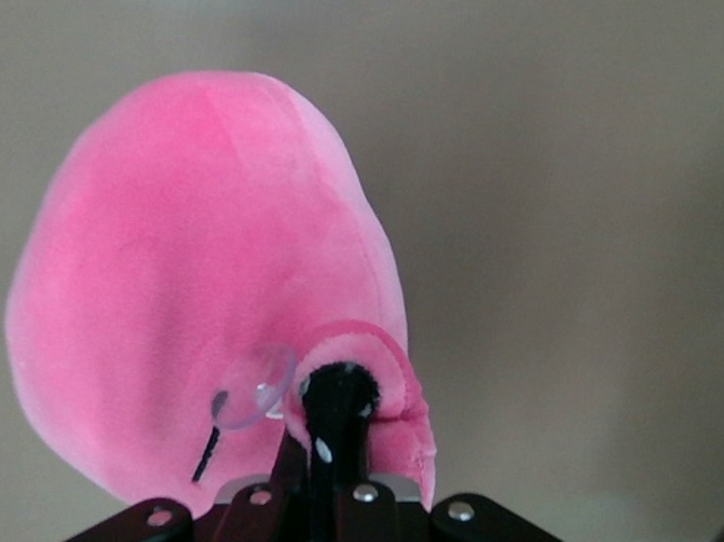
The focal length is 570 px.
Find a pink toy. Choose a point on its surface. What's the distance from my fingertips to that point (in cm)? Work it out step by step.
Where the fingertips would meet: at (326, 448), depth ≈ 16.4 cm
Pink toy: at (207, 245), depth ≈ 15.7 cm
Forward = object depth - fingertip depth = 15.7 - 16.4 = -0.7 cm
Right of the fingertips ≈ -3.2 cm
Down from the fingertips ≈ -5.8 cm
Distance = sqrt(forward^2 + right^2 + down^2) = sqrt((-0.7)^2 + (-3.2)^2 + (-5.8)^2) = 6.7 cm
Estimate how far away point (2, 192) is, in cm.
48.7
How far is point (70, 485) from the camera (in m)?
0.620
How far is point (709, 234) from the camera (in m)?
0.616
